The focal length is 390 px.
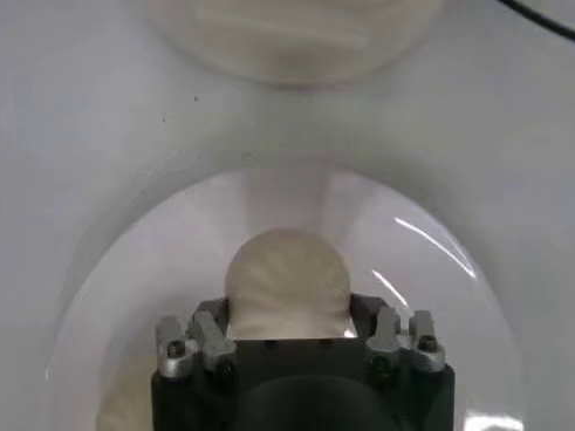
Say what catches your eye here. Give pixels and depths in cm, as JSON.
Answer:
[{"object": "plate", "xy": [127, 305], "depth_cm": 26.0}]

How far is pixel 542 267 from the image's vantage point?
0.316m

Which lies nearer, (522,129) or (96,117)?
(96,117)

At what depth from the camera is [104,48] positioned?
0.305 meters

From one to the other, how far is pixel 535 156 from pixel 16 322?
42.7cm

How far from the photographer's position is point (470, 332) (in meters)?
0.283

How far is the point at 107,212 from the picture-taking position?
0.930 feet

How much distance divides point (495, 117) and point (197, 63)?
0.257m

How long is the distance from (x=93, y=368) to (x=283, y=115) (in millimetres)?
230

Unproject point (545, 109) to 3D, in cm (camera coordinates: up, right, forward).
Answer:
(9.3, 22.7, 34.1)

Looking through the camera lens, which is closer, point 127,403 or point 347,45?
point 127,403

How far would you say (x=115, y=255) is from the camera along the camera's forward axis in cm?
25.6

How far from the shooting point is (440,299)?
0.944ft

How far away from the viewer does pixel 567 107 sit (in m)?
0.344

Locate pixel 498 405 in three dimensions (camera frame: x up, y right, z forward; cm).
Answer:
(-13.7, 15.2, 27.6)

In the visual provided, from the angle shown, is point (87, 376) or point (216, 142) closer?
point (87, 376)

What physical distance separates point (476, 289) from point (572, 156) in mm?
160

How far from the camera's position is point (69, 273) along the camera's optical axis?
0.272m
